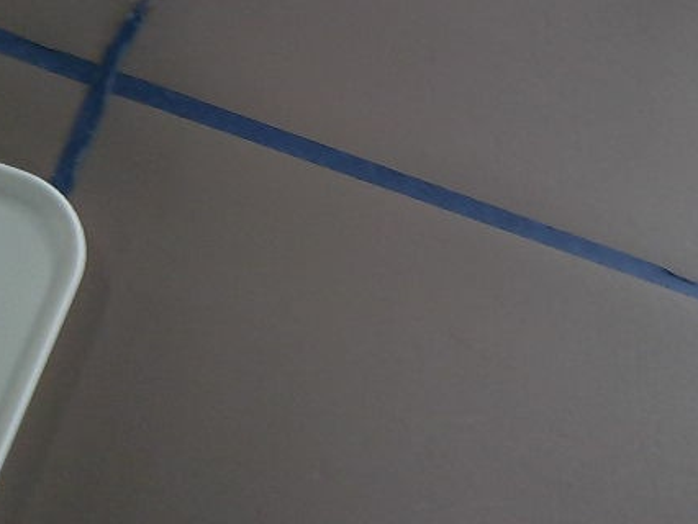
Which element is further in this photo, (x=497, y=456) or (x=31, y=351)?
(x=497, y=456)

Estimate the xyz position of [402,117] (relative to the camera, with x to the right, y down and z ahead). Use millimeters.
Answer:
(25, -69, 358)

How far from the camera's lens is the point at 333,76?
351 mm

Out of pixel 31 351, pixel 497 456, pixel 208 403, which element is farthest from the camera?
pixel 497 456

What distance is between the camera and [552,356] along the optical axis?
1.210 feet

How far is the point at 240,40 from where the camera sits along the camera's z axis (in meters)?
0.342

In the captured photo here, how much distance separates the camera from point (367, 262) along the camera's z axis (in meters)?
0.349

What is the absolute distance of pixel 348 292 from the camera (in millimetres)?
346

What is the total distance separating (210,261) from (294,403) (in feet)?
0.235

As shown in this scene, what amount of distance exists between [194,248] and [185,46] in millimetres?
89

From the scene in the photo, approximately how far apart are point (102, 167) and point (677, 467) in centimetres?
31.1

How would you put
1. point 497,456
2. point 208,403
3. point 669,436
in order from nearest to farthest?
point 208,403 < point 497,456 < point 669,436

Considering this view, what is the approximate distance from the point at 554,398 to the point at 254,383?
145 mm

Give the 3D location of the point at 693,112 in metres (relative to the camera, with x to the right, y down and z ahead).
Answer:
(0.187, -0.081, 0.399)

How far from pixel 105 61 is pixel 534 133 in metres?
0.203

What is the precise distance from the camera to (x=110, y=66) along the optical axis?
327 millimetres

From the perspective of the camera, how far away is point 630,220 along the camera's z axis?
385 millimetres

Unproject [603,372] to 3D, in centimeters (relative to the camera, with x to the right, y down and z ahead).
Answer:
(12.7, 5.5, 37.5)

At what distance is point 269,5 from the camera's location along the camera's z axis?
0.346 meters

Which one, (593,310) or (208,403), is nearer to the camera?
(208,403)

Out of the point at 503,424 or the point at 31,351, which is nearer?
the point at 31,351

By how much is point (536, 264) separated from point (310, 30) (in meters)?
0.156

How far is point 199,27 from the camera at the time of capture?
1.107 ft
